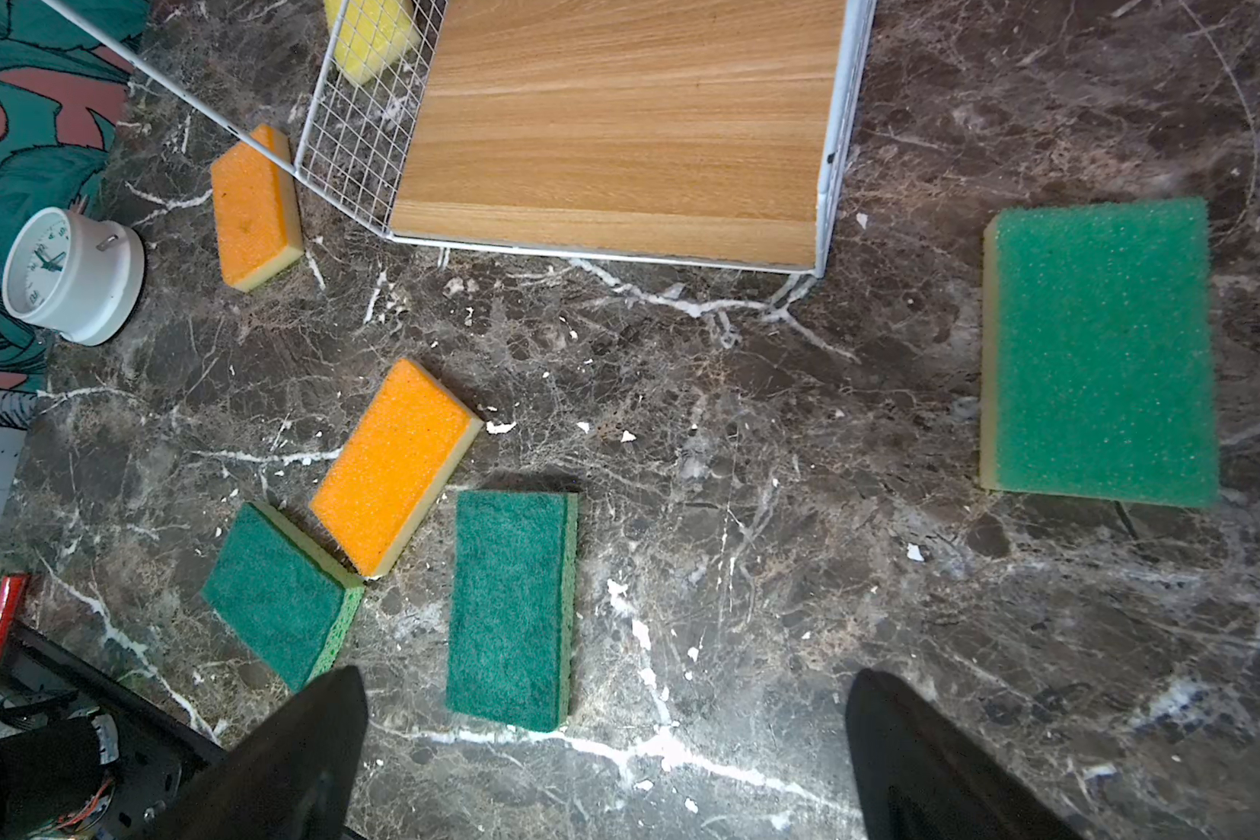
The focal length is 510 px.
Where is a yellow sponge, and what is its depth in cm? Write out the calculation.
Pixel: (417, 432)
Edge pixels: (342, 548), (443, 387)
Size in pixels = sqrt((443 - 342)^2 + (548 - 387)^2) = 190 px
Real size: about 11.9 cm
Distance from the camera = focal length * real size / size in pixels = 510 * 11.9 / 190 = 31.9 cm
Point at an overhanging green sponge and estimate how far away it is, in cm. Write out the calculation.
Pixel: (280, 590)
Edge pixels: (242, 640), (318, 546)
Size in pixels = sqrt((318 - 242)^2 + (640 - 546)^2) = 121 px
Real size: about 8.0 cm
Distance from the camera = focal length * real size / size in pixels = 510 * 8.0 / 121 = 33.7 cm
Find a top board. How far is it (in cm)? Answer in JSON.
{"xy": [625, 111], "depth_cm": 31.8}
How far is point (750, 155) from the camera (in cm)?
28.5
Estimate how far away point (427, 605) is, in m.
0.327
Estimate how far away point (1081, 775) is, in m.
0.208
